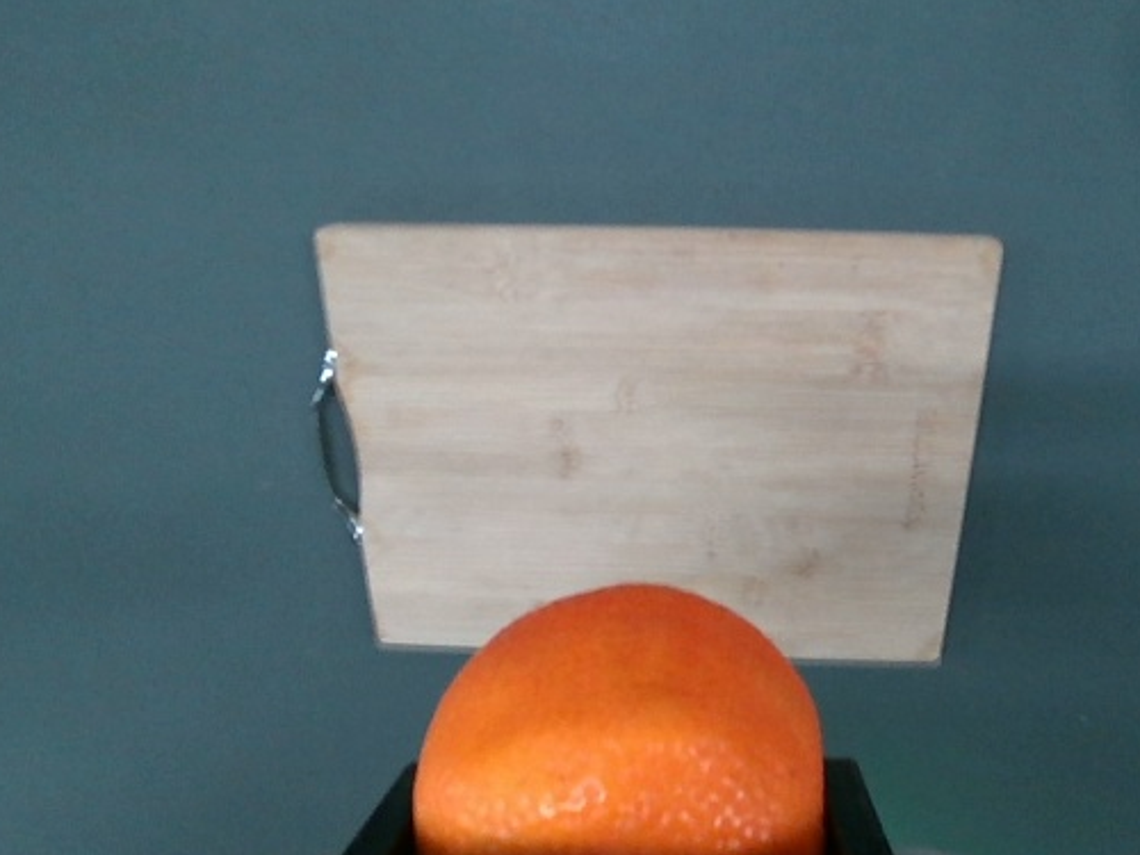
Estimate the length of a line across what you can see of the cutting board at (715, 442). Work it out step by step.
True span ~ 32.7 cm
Opposite edges: (351, 433), (971, 449)
Span in the image = sqrt((971 - 351)**2 + (449 - 433)**2) = 620 px
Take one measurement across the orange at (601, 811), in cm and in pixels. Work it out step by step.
True span ~ 5.9 cm
Opposite edges: (413, 811), (821, 811)
Span in the image = 821 - 413 = 408 px
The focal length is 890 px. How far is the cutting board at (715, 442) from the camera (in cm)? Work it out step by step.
Depth = focal length * true span / span in the image = 890 * 32.7 / 620 = 46.9 cm
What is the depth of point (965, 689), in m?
0.532
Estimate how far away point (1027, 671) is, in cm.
52.6
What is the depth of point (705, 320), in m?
0.436
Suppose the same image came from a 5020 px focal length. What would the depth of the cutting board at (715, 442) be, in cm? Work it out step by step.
Depth = focal length * true span / span in the image = 5020 * 32.7 / 620 = 264.8 cm
